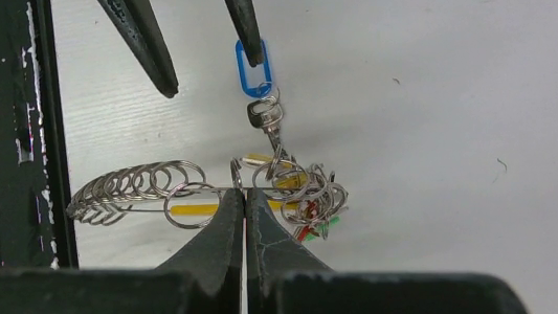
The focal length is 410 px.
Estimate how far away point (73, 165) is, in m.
0.292
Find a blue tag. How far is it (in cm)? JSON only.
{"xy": [254, 77], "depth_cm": 29.7}
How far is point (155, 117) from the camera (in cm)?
29.5
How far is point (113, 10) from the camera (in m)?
0.109
